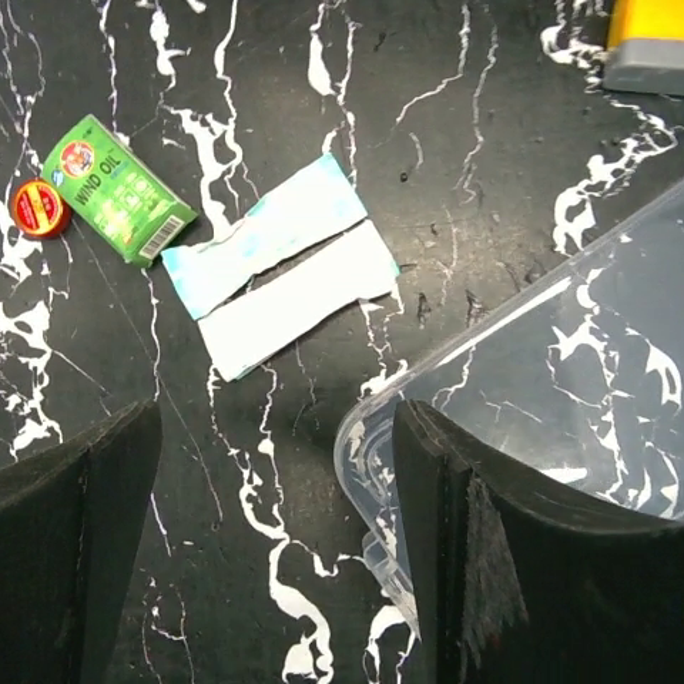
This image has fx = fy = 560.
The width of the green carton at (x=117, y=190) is 3 cm.
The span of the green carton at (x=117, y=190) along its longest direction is 6 cm.
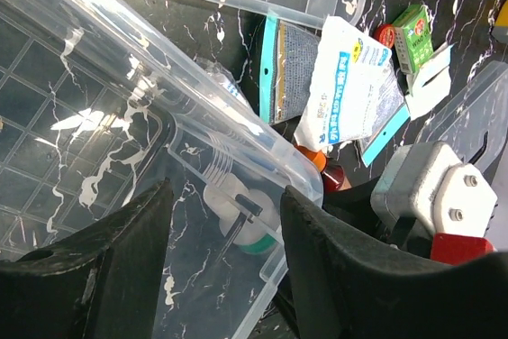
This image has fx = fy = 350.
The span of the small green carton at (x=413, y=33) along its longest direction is 6 cm.
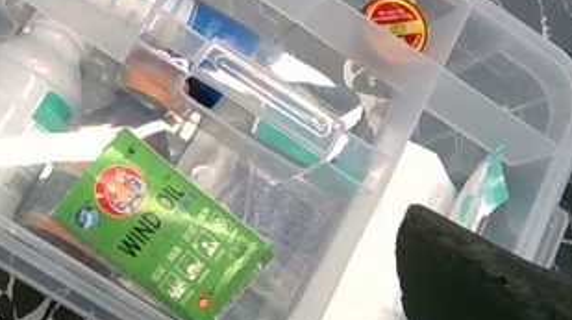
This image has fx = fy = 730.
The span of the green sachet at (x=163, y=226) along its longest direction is 6 cm.
